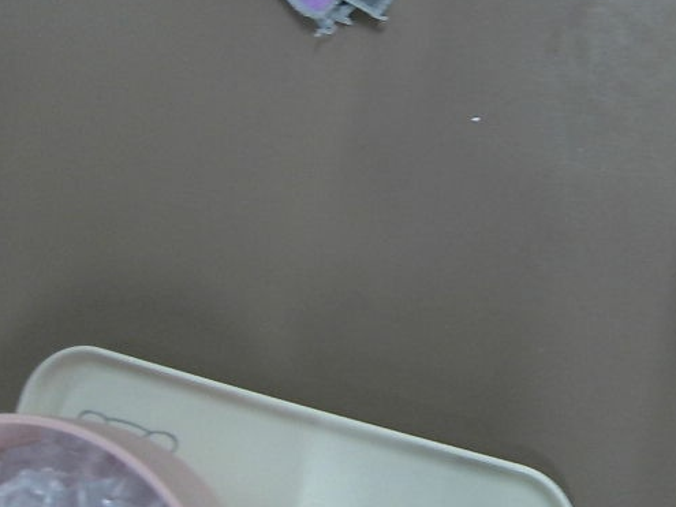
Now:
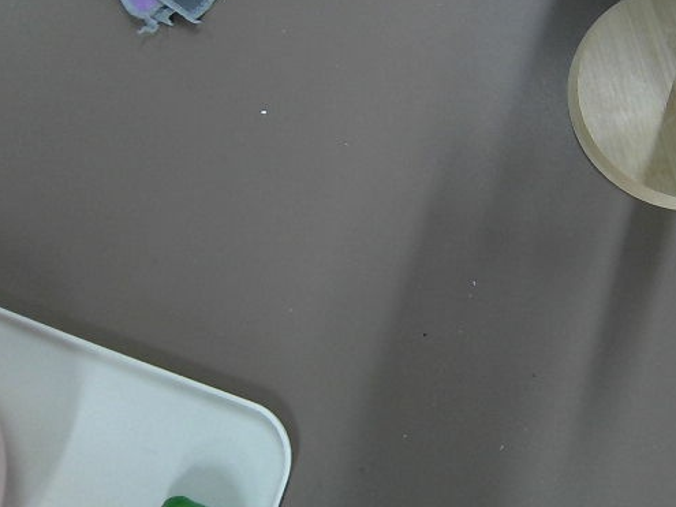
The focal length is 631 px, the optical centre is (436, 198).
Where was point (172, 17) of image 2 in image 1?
[352, 14]
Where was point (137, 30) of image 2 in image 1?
[311, 33]
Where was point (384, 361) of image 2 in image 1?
[664, 403]
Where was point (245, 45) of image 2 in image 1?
[441, 42]
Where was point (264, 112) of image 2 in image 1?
[475, 120]
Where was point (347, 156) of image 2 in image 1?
[583, 164]
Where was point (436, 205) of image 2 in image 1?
out of view
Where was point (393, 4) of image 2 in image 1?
out of view
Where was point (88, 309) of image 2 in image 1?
[297, 365]
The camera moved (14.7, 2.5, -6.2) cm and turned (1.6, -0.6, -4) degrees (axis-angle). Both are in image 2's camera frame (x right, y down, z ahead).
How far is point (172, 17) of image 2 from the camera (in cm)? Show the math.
In image 1: (352, 14)
Lens distortion: small
Corrected for the turn = (352, 14) rotated by (-1.6, 0.6, 4) degrees = (372, 28)
Parallax in x = 372 - 172 = 200 px
Pixels from centre = 372 - 436 = -64 px
Depth = (focal length × move right - pixels from centre × move ahead) / parallax = (631 × 14.7 - (-64) × (-6.2)) / 200 = (9275.7 - 396.8) / 200 = 8878.9 / 200 = 44.4 cm
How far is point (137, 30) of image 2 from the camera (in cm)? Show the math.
In image 1: (311, 33)
Lens distortion: small
Corrected for the turn = (311, 33) rotated by (-1.6, 0.6, 4) degrees = (330, 44)
Parallax in x = 330 - 137 = 193 px
Pixels from centre = 330 - 436 = -106 px
Depth = (focal length × move right - pixels from centre × move ahead) / parallax = (631 × 14.7 - (-106) × (-6.2)) / 193 = (9275.7 - 657.2) / 193 = 8618.5 / 193 = 44.7 cm
